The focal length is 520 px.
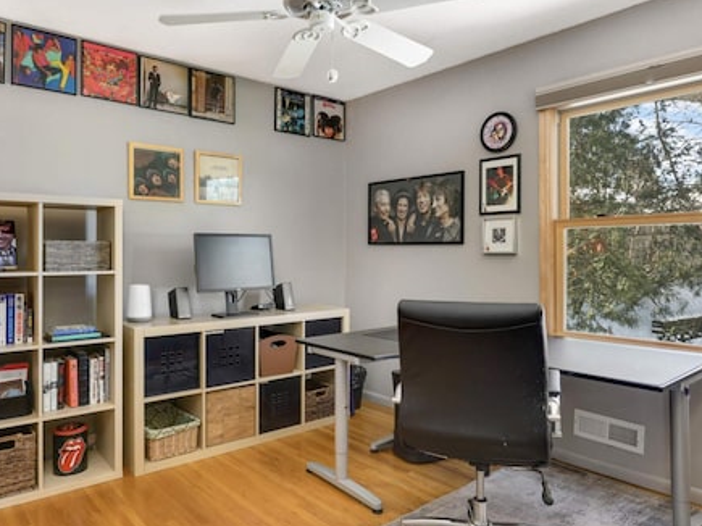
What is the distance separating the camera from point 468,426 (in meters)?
1.92

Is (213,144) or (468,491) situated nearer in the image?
(468,491)

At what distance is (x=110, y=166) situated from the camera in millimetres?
3218

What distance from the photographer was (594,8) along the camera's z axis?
2.80 meters

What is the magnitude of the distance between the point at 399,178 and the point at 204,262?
5.45 ft

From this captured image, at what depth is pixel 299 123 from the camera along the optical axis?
13.7ft

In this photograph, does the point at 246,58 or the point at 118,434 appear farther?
the point at 246,58

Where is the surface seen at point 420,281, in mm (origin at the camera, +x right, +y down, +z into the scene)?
(515, 140, 3958)

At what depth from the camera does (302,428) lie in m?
3.62

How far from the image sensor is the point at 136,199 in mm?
3333

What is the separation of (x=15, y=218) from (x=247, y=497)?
197 cm

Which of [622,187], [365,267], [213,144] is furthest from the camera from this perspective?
[365,267]

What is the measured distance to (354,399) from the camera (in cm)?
392

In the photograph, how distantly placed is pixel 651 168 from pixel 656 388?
1397mm

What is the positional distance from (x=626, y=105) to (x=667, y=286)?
3.30ft

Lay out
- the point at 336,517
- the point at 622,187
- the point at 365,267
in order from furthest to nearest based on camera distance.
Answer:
the point at 365,267
the point at 622,187
the point at 336,517

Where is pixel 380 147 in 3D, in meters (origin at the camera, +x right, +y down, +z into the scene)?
(0.23, -0.94, 4.25)

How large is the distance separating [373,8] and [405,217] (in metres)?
2.10

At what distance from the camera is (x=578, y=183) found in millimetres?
3167

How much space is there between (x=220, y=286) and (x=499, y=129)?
208 cm

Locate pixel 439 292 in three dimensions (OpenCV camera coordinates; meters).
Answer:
(0.64, 0.22, 3.83)

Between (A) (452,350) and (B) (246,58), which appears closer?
(A) (452,350)

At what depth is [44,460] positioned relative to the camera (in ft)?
9.51
